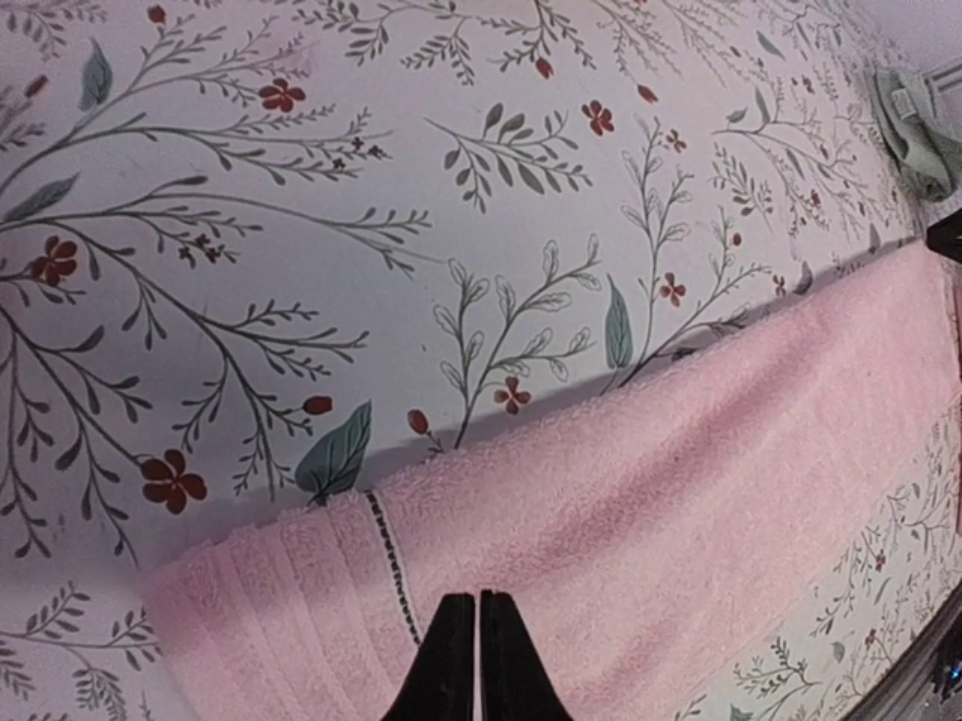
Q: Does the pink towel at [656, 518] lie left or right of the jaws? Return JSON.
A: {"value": "right"}
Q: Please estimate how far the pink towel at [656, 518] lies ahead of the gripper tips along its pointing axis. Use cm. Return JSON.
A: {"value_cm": 7.6}
